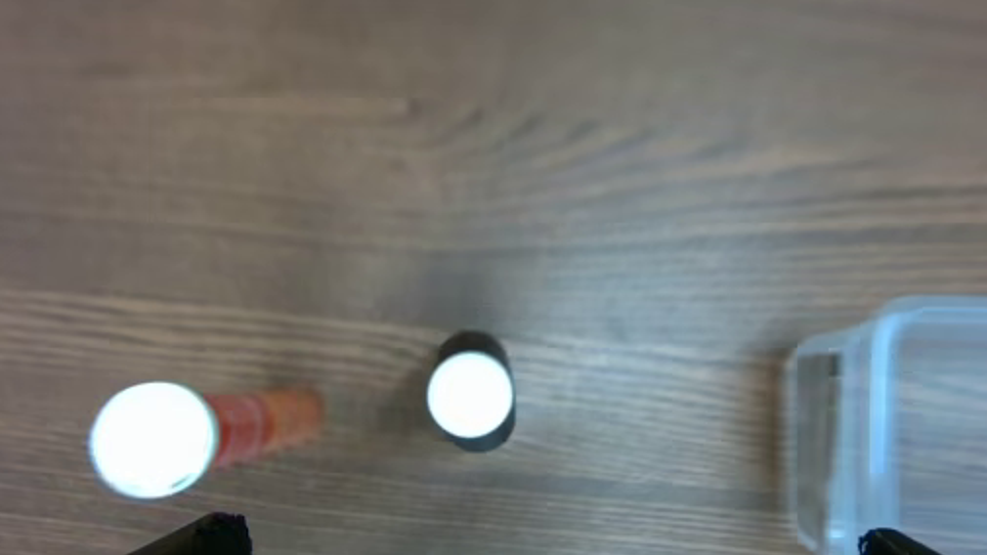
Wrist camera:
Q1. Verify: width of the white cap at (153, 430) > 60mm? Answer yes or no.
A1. No

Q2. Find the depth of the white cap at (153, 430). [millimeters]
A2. Somewhere near 188mm.

